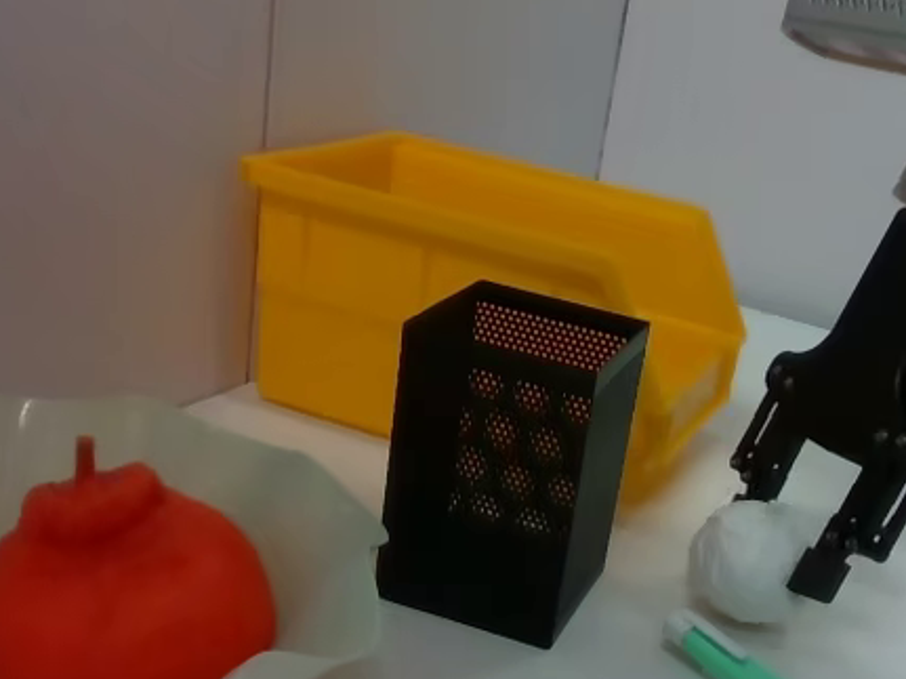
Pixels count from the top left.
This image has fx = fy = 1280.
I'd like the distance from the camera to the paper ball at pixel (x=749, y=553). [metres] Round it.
Estimated at 0.49 metres.
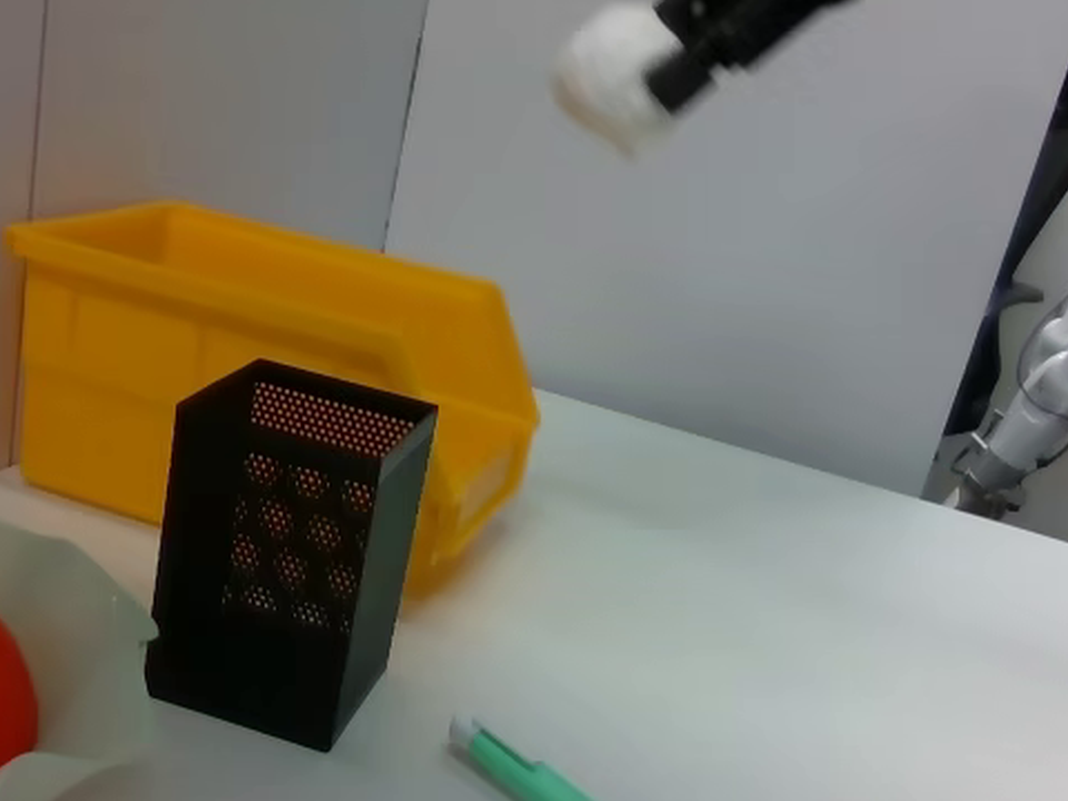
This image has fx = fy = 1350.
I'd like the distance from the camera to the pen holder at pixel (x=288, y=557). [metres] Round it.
Estimated at 0.45 metres.
